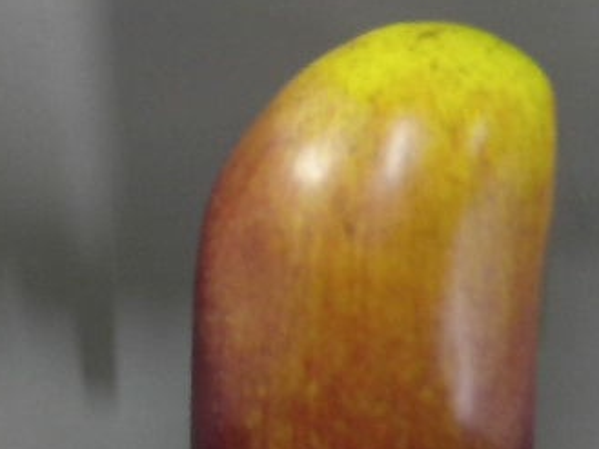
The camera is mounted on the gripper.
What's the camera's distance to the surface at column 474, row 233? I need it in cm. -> 13.4 cm
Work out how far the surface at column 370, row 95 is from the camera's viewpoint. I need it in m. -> 0.133 m
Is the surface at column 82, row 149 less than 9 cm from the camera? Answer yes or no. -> no
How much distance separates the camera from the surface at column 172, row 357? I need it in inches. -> 7.5 in
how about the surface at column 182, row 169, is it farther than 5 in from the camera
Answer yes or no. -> yes
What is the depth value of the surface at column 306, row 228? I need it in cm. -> 13.1 cm
